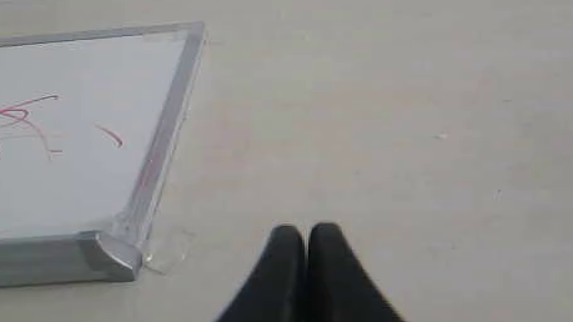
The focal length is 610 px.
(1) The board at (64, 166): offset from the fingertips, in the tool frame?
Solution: 0.171 m left / 0.123 m down / 0.298 m forward
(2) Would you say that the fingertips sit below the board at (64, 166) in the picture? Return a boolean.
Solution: True
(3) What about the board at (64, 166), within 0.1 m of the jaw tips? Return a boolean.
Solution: False
